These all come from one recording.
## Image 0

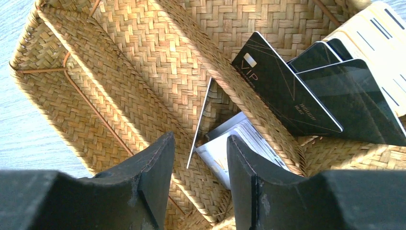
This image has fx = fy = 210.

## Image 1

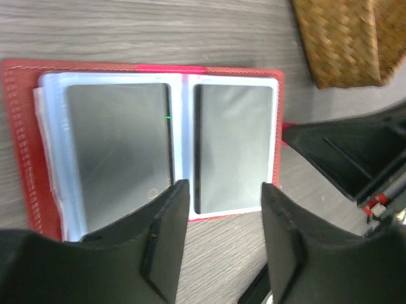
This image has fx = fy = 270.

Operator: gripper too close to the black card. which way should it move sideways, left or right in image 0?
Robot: left
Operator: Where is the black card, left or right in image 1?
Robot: left
